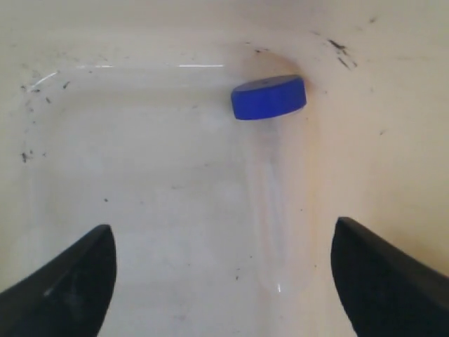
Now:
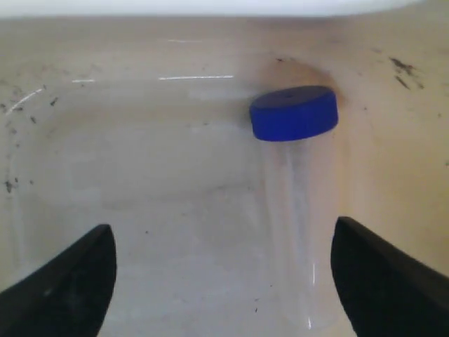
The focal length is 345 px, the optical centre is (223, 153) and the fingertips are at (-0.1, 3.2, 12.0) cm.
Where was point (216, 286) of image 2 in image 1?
[202, 255]
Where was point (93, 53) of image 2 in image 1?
[100, 40]
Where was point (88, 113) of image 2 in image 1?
[95, 95]
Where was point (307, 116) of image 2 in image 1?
[278, 97]
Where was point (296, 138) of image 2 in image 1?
[268, 117]
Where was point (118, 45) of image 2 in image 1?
[122, 34]
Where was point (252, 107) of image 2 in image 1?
[233, 91]
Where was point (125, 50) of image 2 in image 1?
[127, 38]
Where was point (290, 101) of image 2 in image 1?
[265, 86]
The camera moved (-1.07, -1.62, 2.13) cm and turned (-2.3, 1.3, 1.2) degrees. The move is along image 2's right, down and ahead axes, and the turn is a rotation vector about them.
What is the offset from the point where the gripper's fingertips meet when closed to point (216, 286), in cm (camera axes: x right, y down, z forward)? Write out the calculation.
Same point in image 1: (202, 255)
Lens distortion: small
Corrected for the turn = (202, 255) rotated by (2.3, -1.3, -1.2) degrees = (196, 241)
Parallax in y = 241 − 286 = -45 px
Pixels from centre = 241 − 153 = 88 px
Depth = (focal length × move down − pixels from centre × move ahead) ÷ parallax = (345 × (-1.62) − 88 × 2.13) ÷ (-45) = (-558.9 − 187.44) ÷ (-45) = -746.34 ÷ (-45) = 16.6 cm
Right of the camera = (x − centre x) × depth ÷ focal length = (216 − 223) × 16.6 ÷ 345 = -0.3 cm
Down from the camera = (y − centre y) × depth ÷ focal length = (286 − 153) × 16.6 ÷ 345 = 6.4 cm
From the fingertips = (right, down, depth) − fingertips = (-0.3, 6.4, 16.6) − (-0.1, 3.2, 12.0) = (-0.2, 3.2, 4.6) cm
Between the fingers? no
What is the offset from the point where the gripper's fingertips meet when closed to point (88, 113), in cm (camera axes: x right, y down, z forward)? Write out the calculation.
Same point in image 1: (95, 95)
Lens distortion: small
Corrected for the turn = (95, 95) rotated by (2.3, -1.3, -1.2) degrees = (84, 83)
Parallax in y = 83 − 113 = -30 px
Pixels from centre = 83 − 153 = -70 px
Depth = (focal length × move down − pixels from centre × move ahead) ÷ parallax = (345 × (-1.62) − (-70) × 2.13) ÷ (-30) = (-558.9 − (-149.1)) ÷ (-30) = -409.8 ÷ (-30) = 13.7 cm
Right of the camera = (x − centre x) × depth ÷ focal length = (88 − 223) × 13.7 ÷ 345 = -5.4 cm
Down from the camera = (y − centre y) × depth ÷ focal length = (113 − 153) × 13.7 ÷ 345 = -1.6 cm
From the fingertips = (right, down, depth) − fingertips = (-5.4, -1.6, 13.7) − (-0.1, 3.2, 12.0) = (-5.3, -4.8, 1.7) cm
Between the fingers? no
